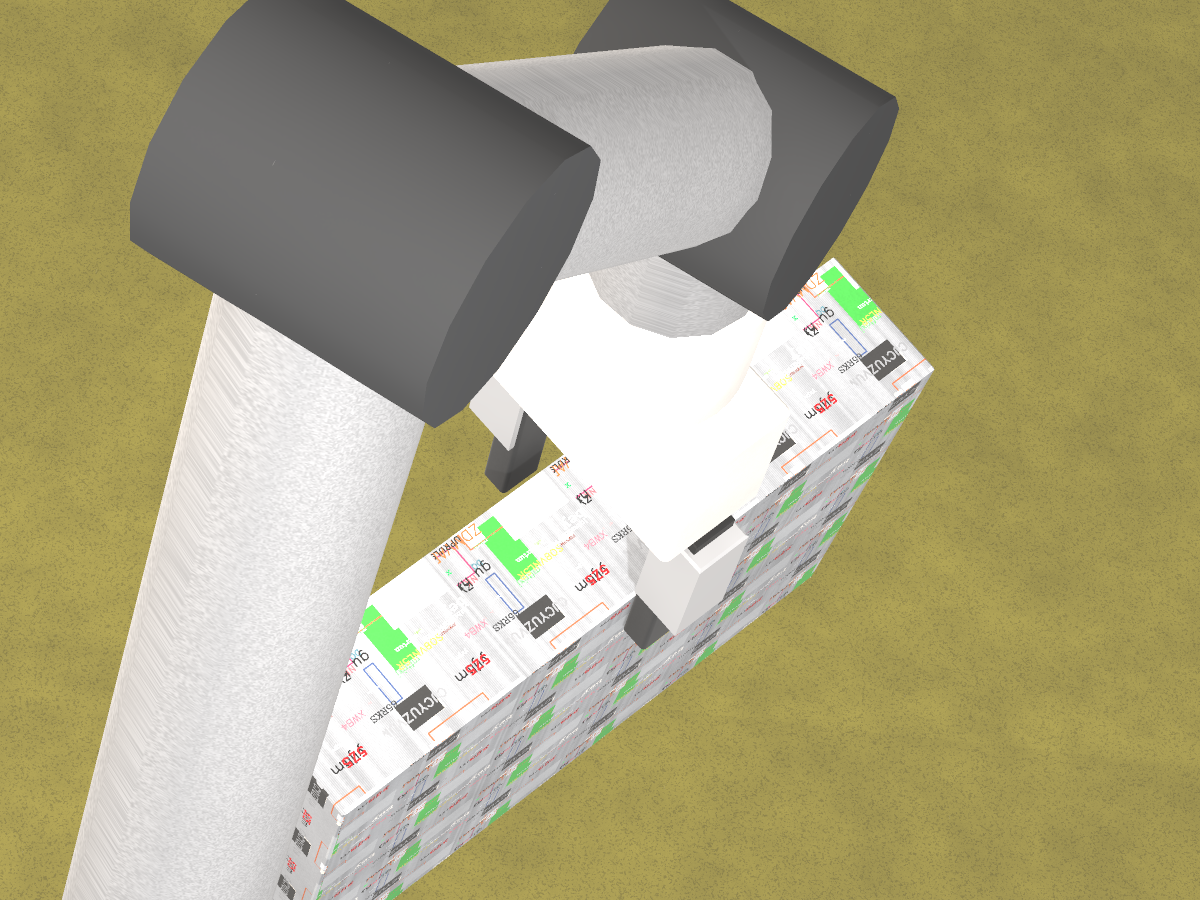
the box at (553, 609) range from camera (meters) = 1.33
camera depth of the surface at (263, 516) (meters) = 0.92
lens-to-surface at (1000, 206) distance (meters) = 3.31
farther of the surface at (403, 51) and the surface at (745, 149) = surface at (745, 149)
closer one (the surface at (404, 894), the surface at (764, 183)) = surface at (764, 183)
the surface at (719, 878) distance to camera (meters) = 2.79
